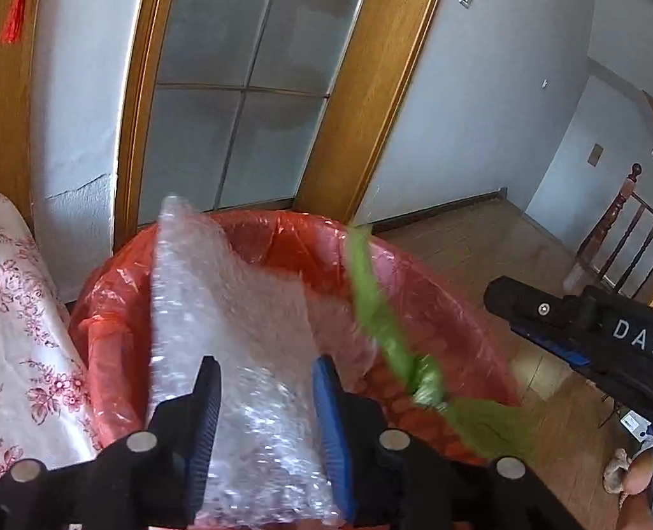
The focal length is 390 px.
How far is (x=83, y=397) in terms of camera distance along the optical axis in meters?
0.149

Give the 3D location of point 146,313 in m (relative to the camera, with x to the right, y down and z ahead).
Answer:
(-0.099, 0.027, 0.199)

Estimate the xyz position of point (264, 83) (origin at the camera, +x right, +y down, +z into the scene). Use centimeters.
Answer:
(-20.4, -64.9, 127.4)

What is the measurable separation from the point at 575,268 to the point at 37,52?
3.972 metres

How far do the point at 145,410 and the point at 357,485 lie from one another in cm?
12.5

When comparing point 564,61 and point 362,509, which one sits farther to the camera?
point 564,61

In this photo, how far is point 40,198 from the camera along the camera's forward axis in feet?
2.108

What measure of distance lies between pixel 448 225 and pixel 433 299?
2312 millimetres

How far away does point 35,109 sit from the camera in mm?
530

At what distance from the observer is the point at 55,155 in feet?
2.024

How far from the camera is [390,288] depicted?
0.344 meters

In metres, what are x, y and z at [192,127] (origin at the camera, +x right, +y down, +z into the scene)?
(-0.432, -0.460, 1.184)

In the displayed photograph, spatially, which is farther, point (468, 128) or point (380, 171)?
point (468, 128)

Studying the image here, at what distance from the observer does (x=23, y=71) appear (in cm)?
45.6

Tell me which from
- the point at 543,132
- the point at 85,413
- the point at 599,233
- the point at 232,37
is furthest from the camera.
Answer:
the point at 543,132

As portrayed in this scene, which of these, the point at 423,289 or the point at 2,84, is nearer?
the point at 423,289

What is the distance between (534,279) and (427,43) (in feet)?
6.002

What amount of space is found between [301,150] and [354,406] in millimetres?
1629

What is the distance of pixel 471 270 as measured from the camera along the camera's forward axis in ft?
6.952

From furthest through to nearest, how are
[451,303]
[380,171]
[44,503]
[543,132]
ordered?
1. [543,132]
2. [380,171]
3. [451,303]
4. [44,503]

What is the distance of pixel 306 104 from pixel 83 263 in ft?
3.472

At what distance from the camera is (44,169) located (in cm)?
61.6

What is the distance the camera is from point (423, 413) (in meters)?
0.319
